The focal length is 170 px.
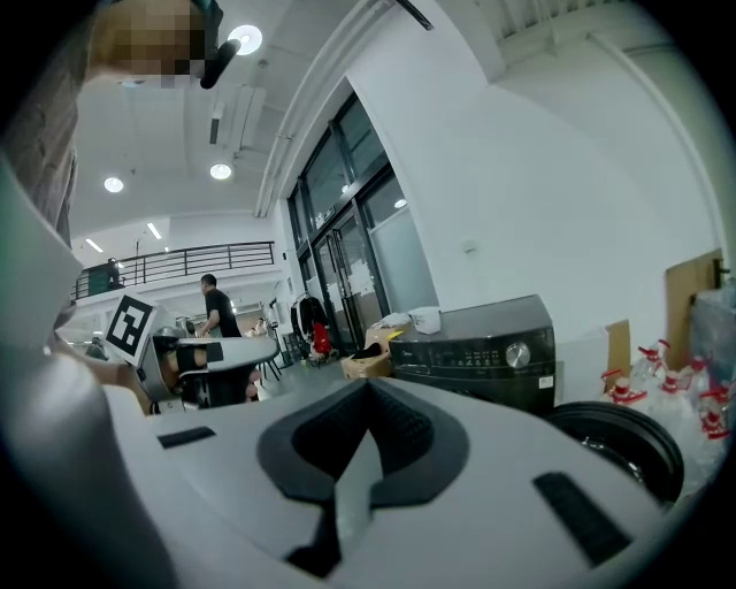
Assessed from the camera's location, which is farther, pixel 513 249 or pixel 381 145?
pixel 381 145

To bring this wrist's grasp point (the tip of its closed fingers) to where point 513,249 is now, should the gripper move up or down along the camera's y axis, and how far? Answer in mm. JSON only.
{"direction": "up", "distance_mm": 334}

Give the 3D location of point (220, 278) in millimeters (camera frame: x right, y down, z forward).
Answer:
(-3922, -338, 3797)

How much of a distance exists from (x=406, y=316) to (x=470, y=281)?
832 millimetres

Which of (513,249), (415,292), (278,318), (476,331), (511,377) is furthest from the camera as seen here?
(278,318)

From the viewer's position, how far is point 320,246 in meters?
3.412

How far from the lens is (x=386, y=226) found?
2097 mm

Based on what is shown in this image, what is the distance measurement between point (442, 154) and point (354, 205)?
4.848ft

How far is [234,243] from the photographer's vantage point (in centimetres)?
420.5

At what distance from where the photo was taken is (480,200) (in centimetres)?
100.9

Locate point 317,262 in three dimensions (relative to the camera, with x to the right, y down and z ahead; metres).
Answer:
(-1.023, -0.601, 3.503)

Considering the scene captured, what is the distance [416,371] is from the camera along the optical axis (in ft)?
1.993

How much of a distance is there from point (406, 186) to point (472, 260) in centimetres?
88.2

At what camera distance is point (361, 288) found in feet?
8.701

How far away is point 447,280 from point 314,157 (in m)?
3.937

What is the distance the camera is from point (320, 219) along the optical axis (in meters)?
3.014

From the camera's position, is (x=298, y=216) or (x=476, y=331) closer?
(x=476, y=331)

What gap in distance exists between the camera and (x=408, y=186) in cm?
140.2

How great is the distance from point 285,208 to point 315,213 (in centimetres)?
149.1

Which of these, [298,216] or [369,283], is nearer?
[369,283]

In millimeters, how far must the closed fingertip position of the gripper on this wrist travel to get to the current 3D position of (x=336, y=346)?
3484

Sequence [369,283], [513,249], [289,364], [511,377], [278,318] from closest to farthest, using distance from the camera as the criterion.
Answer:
[511,377] < [513,249] < [369,283] < [289,364] < [278,318]

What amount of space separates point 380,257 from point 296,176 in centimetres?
342.0

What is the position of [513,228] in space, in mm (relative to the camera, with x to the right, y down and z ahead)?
(958, -414, 892)

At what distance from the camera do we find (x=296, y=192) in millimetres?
4138

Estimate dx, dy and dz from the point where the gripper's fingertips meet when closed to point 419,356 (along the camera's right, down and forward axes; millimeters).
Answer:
(197, 182, 485)

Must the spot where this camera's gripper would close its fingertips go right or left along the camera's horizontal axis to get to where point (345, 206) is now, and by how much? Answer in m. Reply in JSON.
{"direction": "left", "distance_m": 0.324}
